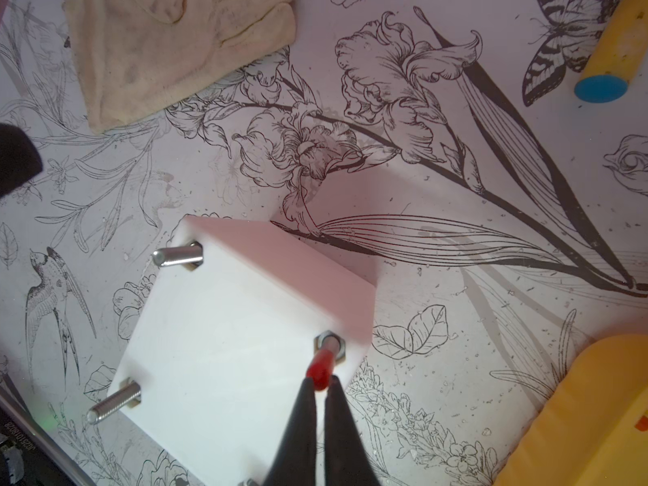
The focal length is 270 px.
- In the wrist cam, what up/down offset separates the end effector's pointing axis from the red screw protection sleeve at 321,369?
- 5 millimeters up
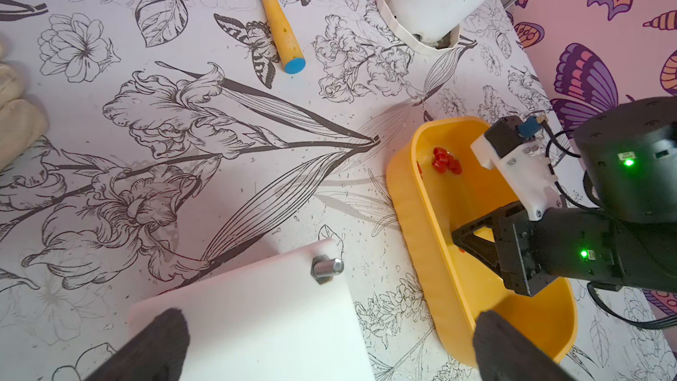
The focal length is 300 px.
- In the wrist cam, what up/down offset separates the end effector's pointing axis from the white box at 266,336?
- 53 millimeters down
